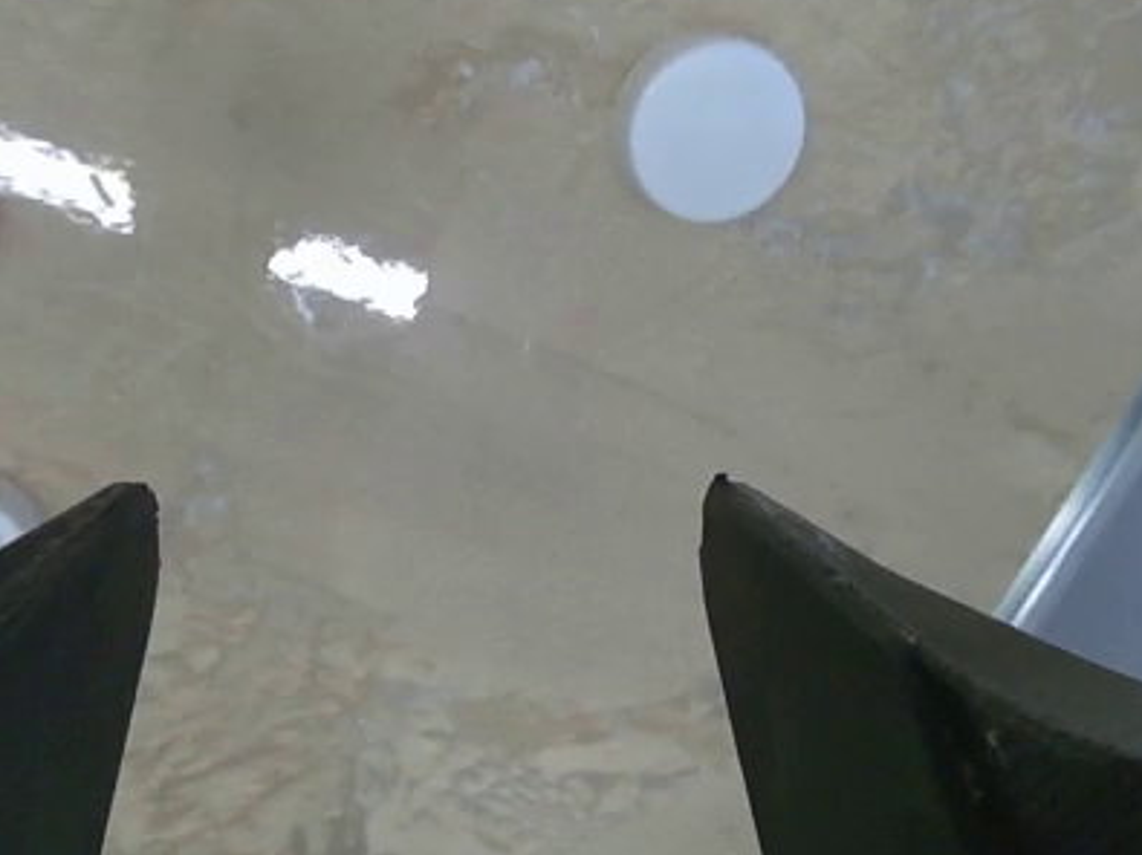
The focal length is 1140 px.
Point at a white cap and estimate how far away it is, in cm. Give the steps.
Pixel: (712, 111)
Endpoints: (620, 129), (802, 129)
Size in the image = 802 − 620 = 182 px
Actual size ≈ 4.0 cm
Distance from the camera = focal length × actual size ÷ size in the image = 1140 × 4.0 ÷ 182 = 25.1 cm
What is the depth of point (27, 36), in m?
0.222
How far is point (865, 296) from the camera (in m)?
0.270
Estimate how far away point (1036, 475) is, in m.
0.297
